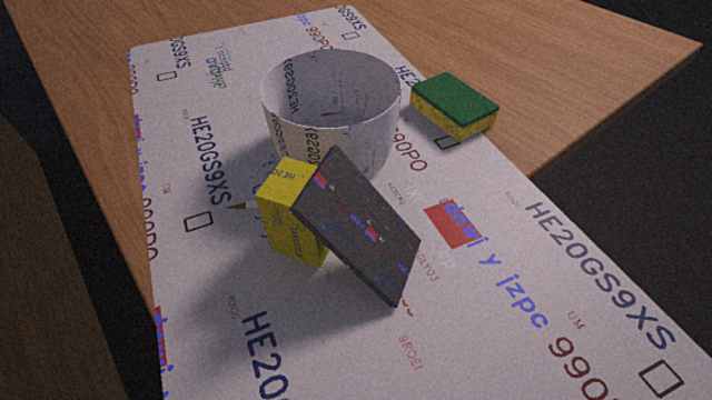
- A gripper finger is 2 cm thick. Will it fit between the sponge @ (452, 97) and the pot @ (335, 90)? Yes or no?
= Yes.
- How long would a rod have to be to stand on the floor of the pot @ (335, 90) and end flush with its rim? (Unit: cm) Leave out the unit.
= 7
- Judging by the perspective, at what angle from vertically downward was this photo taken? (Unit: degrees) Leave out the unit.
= 41
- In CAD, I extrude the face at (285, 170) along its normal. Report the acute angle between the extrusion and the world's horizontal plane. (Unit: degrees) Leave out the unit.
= 90
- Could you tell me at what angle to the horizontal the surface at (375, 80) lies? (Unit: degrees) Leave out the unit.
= 88
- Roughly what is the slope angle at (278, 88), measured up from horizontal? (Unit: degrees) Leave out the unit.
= 88
